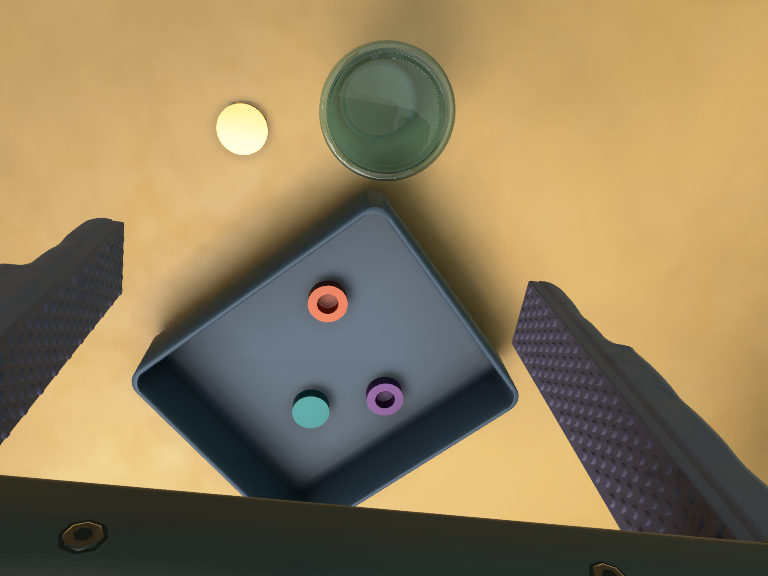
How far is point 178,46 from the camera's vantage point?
315 millimetres

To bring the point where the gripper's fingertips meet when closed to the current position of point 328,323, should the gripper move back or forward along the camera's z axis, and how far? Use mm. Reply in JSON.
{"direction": "forward", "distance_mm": 161}

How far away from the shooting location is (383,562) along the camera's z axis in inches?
2.77

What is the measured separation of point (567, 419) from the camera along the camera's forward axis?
16.8 centimetres

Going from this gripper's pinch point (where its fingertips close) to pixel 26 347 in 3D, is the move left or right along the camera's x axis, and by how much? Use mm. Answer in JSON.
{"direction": "left", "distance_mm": 57}

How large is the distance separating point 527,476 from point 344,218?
23.2cm

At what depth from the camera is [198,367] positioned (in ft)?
1.220

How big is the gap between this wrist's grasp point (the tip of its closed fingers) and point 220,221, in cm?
16.3

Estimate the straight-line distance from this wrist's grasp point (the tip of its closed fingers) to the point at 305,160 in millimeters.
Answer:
151

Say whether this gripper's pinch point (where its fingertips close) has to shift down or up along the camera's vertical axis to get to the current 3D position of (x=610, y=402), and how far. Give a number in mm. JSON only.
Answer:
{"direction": "down", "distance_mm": 27}

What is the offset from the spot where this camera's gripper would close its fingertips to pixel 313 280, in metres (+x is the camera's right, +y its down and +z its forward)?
(-0.022, -0.004, 0.150)

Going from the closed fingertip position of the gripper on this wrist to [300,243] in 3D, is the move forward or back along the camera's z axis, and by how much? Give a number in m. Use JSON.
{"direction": "forward", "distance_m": 0.118}

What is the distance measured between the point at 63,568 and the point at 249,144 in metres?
0.291

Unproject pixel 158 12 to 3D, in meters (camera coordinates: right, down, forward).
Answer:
(-0.109, -0.133, 0.308)

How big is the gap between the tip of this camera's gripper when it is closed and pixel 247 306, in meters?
0.164

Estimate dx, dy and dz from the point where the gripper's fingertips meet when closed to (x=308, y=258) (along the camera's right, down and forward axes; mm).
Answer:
(-24, -16, 145)

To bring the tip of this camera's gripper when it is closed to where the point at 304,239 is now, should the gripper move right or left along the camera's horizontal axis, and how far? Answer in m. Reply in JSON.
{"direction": "left", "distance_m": 0.023}

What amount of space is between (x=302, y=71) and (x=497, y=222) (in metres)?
0.134

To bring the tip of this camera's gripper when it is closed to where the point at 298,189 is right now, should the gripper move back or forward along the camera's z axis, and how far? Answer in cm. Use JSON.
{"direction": "forward", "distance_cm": 13.8}

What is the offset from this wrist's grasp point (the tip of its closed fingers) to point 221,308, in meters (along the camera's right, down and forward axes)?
(-0.063, 0.011, 0.111)
